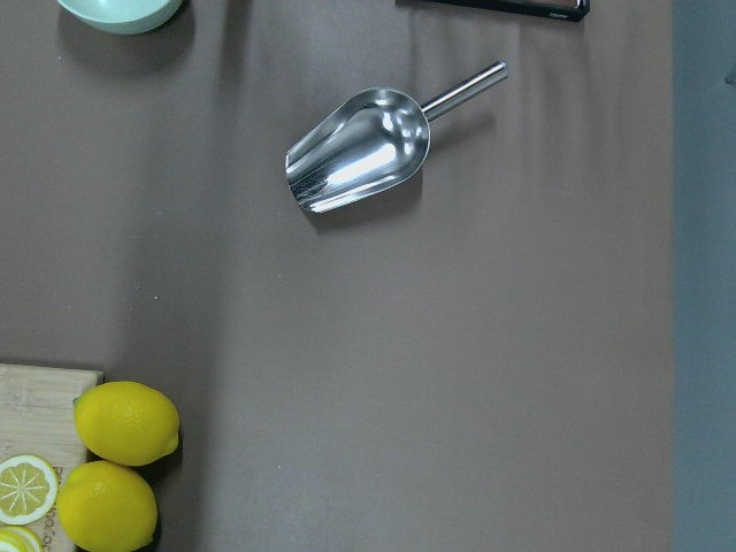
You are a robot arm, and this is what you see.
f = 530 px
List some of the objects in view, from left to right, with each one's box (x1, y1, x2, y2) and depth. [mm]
1. wooden cutting board: [0, 363, 102, 552]; 471 mm
2. lemon slice: [0, 454, 59, 526]; 458 mm
3. yellow lemon: [56, 460, 158, 552]; 424 mm
4. yellow lemon: [75, 382, 179, 466]; 440 mm
5. metal scoop: [285, 62, 508, 213]; 522 mm

